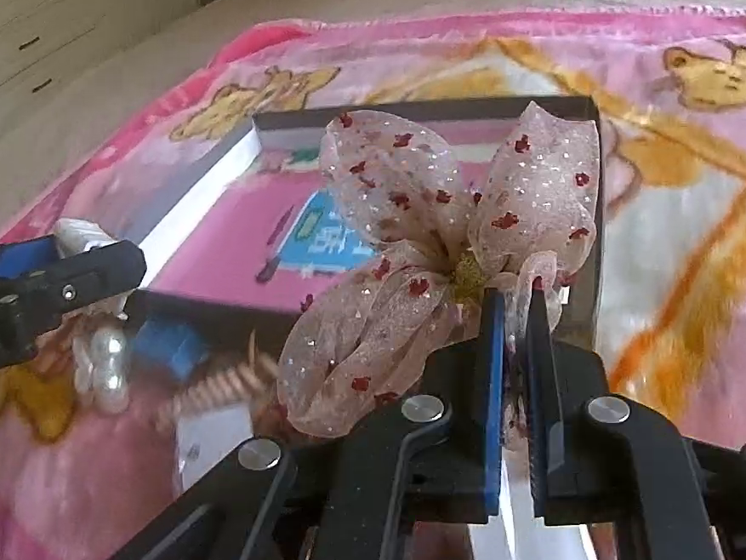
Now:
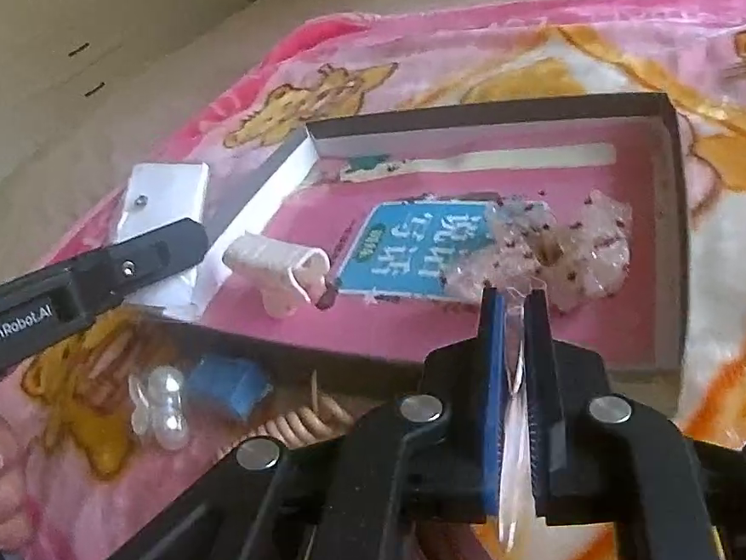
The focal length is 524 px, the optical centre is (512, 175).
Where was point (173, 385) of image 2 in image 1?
[116, 346]
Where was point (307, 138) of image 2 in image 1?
[251, 130]
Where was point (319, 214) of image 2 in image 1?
[260, 199]
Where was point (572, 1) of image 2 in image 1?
[512, 17]
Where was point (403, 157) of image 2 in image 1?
[343, 150]
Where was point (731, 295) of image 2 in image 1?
[646, 274]
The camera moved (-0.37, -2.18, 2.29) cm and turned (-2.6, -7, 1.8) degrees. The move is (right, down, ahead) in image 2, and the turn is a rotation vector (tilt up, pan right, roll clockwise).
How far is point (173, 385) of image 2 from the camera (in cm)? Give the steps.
In image 1: (116, 346)
Lens distortion: too large to triangulate
Estimated depth ≈ 21.5 cm
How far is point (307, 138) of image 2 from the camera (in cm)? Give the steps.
In image 1: (251, 130)
Lens distortion: too large to triangulate
Estimated depth ≈ 42.4 cm
